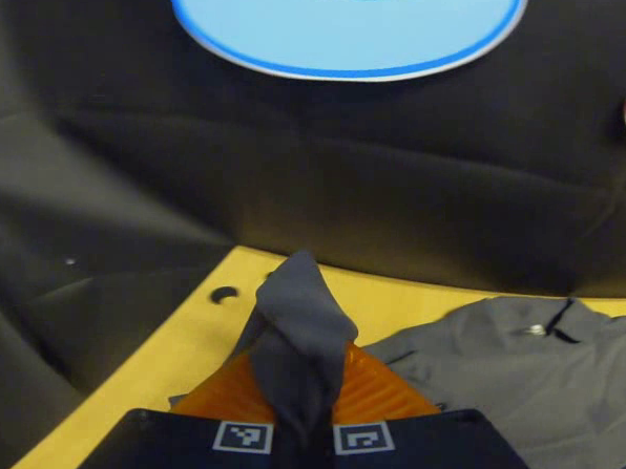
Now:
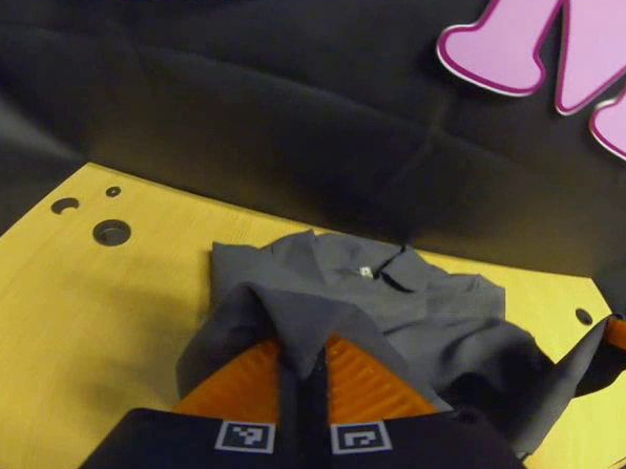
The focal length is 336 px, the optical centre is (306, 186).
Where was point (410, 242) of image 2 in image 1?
[574, 293]
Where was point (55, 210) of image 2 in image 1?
[214, 300]
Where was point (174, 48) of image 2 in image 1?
[355, 136]
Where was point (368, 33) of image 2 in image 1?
[561, 104]
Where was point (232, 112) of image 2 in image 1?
[423, 198]
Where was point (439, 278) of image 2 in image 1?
[604, 324]
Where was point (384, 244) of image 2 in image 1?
[552, 299]
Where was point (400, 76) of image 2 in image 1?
[590, 144]
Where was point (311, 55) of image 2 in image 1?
[509, 133]
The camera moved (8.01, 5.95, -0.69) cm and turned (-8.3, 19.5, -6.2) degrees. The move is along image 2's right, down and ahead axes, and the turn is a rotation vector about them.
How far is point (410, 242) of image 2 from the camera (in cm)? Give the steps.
Same point in image 1: (574, 293)
Lens distortion: too large to triangulate
Estimated depth ~ 48.0 cm
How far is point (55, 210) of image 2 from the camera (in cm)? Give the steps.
Same point in image 1: (214, 300)
Lens distortion: too large to triangulate
Estimated depth ~ 38.6 cm
